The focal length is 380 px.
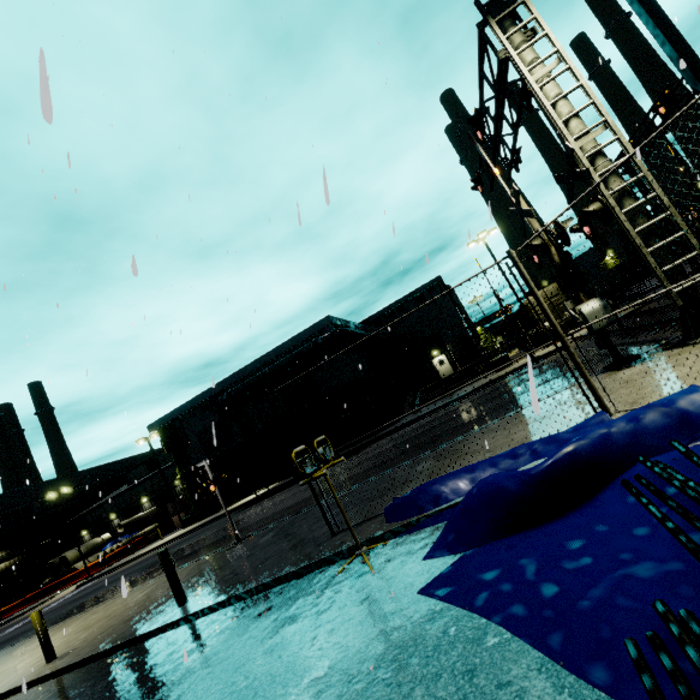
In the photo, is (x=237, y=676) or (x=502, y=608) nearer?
(x=502, y=608)

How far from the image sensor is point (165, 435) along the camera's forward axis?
38.5 m

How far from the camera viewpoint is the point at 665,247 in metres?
7.74

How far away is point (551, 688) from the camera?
7.15 ft

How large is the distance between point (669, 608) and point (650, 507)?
1.23m

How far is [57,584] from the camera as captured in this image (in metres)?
44.1

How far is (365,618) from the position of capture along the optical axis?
4.03m

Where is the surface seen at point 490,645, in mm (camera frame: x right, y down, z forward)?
(1033, 2166, 2755)

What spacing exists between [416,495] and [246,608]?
3336 mm

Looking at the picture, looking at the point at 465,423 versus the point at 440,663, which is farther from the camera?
the point at 465,423

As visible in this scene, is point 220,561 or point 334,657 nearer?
point 334,657

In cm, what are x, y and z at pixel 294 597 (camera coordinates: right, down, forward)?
(-81, 368, 569)

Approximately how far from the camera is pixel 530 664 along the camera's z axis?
7.93 ft

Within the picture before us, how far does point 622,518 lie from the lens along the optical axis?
327cm

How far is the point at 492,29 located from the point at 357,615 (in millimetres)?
11620

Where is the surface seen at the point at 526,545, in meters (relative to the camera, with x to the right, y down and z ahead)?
(1.73, 1.92, 3.67)

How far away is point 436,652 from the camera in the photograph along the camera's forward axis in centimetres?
298

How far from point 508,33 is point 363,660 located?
11.6m

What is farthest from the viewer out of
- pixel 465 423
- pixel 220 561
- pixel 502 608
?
pixel 465 423

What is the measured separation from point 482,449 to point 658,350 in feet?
16.0

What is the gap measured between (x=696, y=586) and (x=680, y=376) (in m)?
5.02

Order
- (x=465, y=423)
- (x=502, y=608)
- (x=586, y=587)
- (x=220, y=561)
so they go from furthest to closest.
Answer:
(x=465, y=423), (x=220, y=561), (x=502, y=608), (x=586, y=587)

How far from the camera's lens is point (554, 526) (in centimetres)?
376
